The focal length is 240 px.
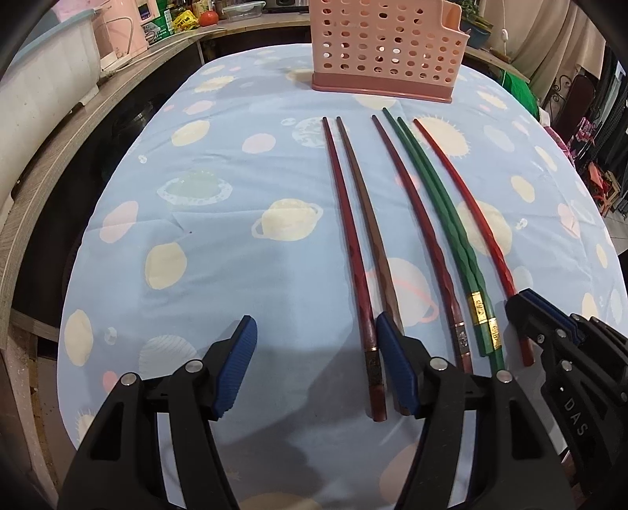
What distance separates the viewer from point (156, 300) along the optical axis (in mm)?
129

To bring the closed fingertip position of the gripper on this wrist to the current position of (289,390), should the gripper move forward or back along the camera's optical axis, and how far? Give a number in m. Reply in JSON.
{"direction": "back", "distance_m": 0.022}

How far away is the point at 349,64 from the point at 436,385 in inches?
11.52

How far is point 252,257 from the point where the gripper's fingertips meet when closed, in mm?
51

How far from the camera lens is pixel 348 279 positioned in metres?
0.134

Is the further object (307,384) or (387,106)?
(387,106)

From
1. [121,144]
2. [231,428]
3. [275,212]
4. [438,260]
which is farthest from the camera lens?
[121,144]

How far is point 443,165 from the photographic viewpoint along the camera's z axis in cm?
17.7

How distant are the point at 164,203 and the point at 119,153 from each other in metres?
0.457

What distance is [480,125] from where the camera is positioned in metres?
0.212

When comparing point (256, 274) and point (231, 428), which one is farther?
point (256, 274)

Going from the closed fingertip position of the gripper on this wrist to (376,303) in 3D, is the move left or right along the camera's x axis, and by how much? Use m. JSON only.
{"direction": "right", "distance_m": 0.034}

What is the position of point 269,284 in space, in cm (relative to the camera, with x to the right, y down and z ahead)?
(-2.5, 1.7, 13.4)

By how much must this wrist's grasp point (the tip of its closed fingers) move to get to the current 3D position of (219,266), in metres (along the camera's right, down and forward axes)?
(-0.058, -0.027, 0.009)

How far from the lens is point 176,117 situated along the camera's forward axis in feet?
0.756

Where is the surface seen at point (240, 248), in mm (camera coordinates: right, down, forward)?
(-46, -4, 144)

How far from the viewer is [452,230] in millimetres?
143

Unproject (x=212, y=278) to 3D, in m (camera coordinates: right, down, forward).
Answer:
(-0.062, 0.014, 0.136)

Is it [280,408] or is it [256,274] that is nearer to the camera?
[280,408]

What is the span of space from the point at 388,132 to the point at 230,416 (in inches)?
9.76

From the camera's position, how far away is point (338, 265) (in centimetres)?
13.9

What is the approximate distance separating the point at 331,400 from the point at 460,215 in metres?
0.149

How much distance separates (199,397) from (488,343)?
0.147 m

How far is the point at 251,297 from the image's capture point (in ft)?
0.428

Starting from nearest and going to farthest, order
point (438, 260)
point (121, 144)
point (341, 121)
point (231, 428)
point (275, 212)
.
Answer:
point (231, 428) < point (438, 260) < point (275, 212) < point (341, 121) < point (121, 144)

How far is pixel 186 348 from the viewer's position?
0.117 meters

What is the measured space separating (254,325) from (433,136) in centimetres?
22.5
